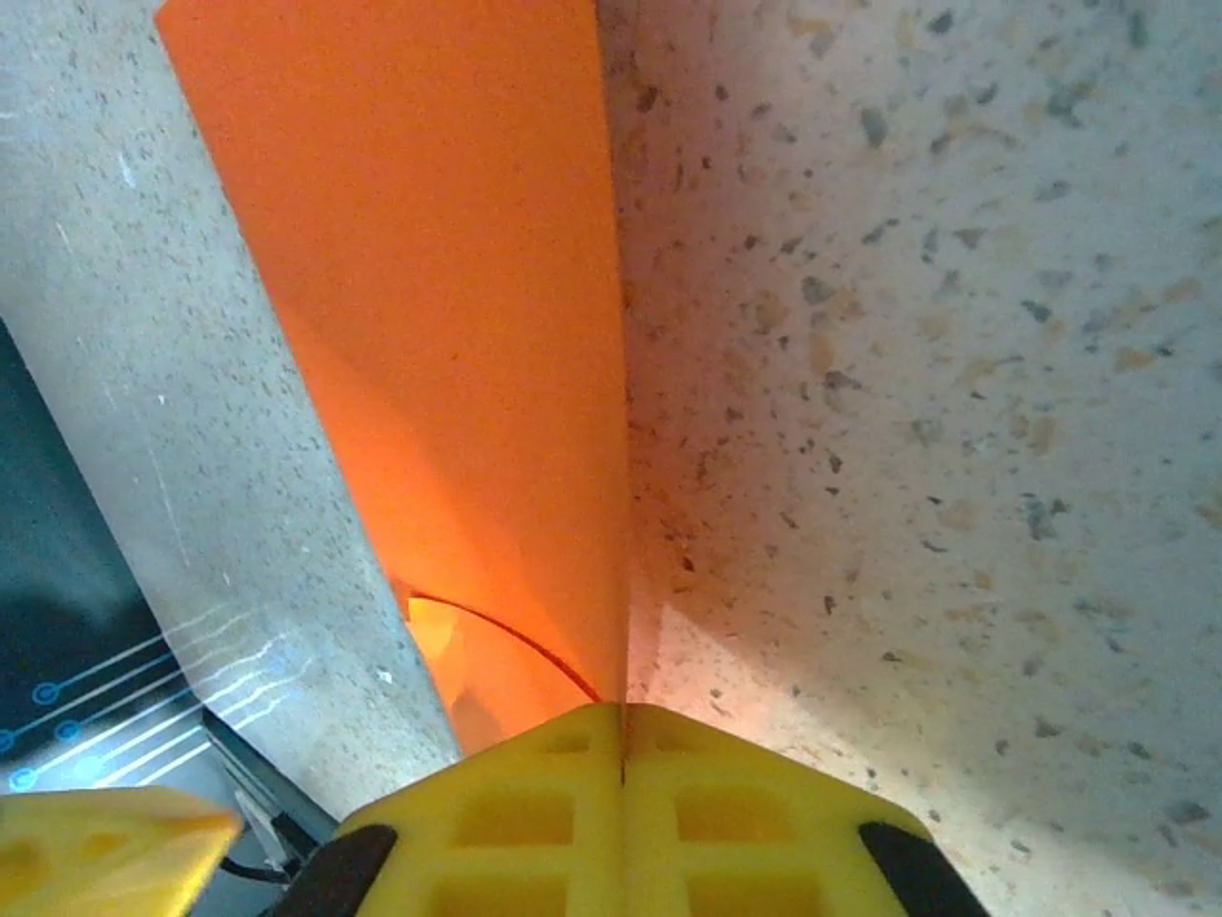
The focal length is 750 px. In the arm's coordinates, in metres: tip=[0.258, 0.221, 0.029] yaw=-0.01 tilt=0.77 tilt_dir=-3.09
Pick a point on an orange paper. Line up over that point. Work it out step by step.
Orange paper: pixel (409, 148)
Spot straight below the gripper: (730, 655)
Gap right in the picture: about -0.052 m
Gap up in the picture: about 0.065 m
Picture right, in the arm's axes = (cos(yaw), sin(yaw)) = (cos(-0.01), sin(-0.01)) = (1.000, -0.010)
Picture up, in the arm's axes = (-sin(yaw), cos(yaw)) = (0.010, 1.000)
Move = gap right * picture right + gap up * picture up = -0.052 * (1.000, -0.010) + 0.065 * (0.010, 1.000) = (-0.051, 0.066) m
New position = tip + move = (0.258, 0.221) + (-0.051, 0.066) = (0.207, 0.287) m
Length of the move = sqrt((-0.051)^2 + 0.066^2) = 0.083 m
Lined up already (within 0.02 m)? 0.083 >= 0.02, so no
